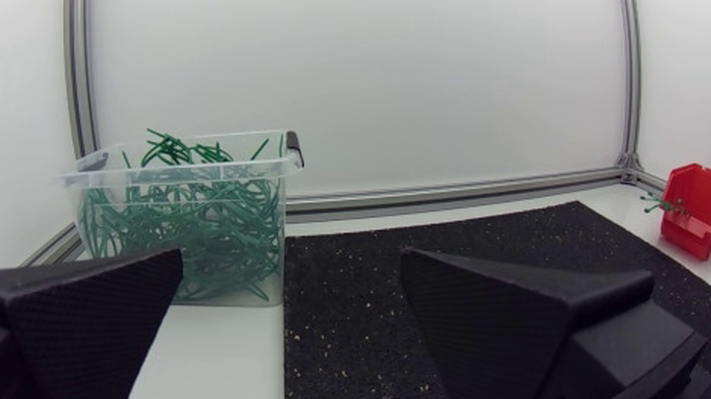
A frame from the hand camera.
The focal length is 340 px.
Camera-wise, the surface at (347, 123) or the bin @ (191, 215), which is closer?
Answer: The bin @ (191, 215).
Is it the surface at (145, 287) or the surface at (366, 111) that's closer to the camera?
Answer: The surface at (145, 287).
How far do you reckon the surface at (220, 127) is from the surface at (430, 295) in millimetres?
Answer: 561 mm.
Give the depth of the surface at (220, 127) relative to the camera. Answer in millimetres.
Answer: 564 mm.
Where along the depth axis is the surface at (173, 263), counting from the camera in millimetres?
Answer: 92 mm.
